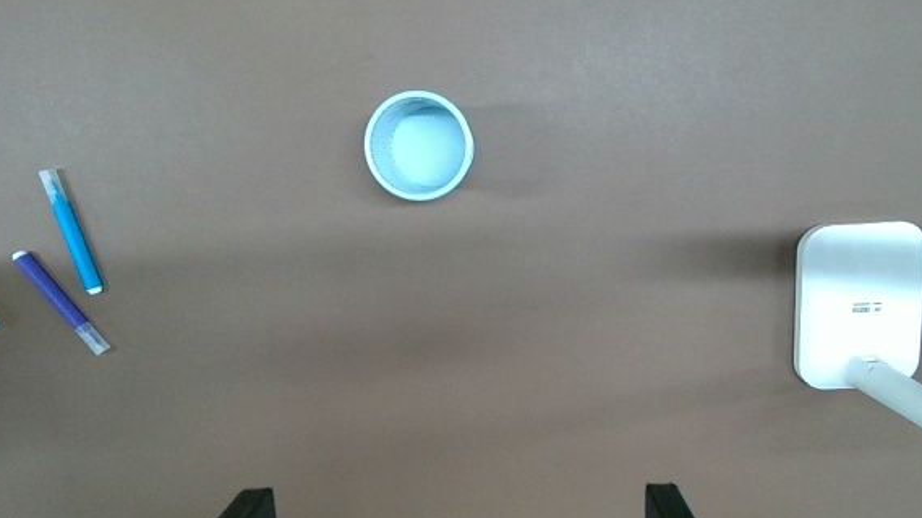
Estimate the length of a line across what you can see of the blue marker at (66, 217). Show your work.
Actual span ≈ 13.3 cm
Edges: (47, 170), (96, 293)
Apparent span = √((96 - 47)² + (293 - 170)²) = 132 px
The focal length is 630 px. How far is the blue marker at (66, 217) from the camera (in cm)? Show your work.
Depth = focal length × actual span / apparent span = 630 × 13.3 / 132 = 63.5 cm
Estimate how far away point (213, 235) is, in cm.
64.0
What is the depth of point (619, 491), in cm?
68.1
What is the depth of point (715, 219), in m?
0.619
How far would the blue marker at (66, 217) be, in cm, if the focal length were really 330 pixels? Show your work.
Depth = focal length × actual span / apparent span = 330 × 13.3 / 132 = 33.2 cm
